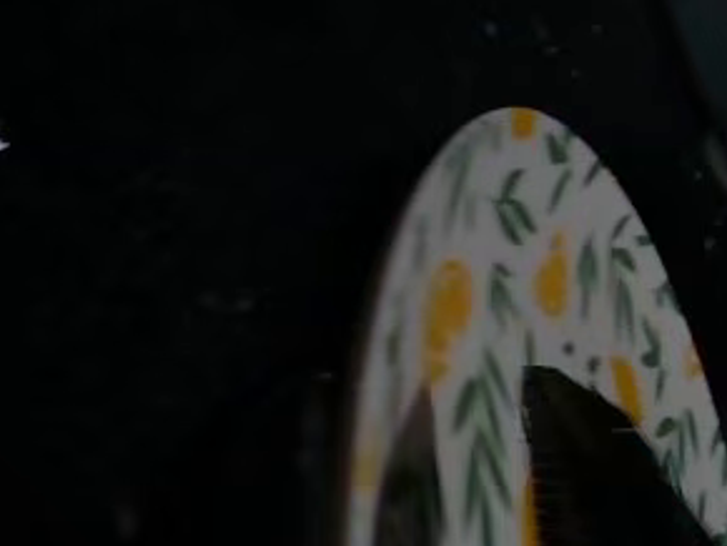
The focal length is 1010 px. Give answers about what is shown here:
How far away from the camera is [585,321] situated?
203 mm

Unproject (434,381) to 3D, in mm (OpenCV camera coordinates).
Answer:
(10, 15, 133)

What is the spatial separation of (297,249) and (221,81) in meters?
0.027

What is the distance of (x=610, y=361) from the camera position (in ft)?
0.702

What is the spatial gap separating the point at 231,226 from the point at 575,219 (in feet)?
0.290

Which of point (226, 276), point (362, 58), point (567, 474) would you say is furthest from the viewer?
point (362, 58)

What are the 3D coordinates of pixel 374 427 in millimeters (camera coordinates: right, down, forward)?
(1, 17, 107)

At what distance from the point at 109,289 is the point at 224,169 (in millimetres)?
31

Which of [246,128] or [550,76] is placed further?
[550,76]

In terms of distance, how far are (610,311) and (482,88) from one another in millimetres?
56

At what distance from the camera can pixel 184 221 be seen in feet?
0.413

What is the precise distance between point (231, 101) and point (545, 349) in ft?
0.252

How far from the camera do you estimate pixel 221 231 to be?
0.435 ft

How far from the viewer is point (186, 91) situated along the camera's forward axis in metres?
0.131

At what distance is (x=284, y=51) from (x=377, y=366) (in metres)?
0.062

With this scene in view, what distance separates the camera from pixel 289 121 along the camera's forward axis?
0.499 feet

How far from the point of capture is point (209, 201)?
0.131m

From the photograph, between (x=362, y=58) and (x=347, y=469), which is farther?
(x=362, y=58)

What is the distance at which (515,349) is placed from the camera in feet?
0.548

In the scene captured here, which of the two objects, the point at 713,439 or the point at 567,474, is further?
the point at 713,439

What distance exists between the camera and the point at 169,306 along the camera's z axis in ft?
0.394

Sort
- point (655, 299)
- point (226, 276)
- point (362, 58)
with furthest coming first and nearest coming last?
point (655, 299) → point (362, 58) → point (226, 276)

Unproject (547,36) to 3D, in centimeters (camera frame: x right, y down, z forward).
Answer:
(4.9, -6.2, 26.3)
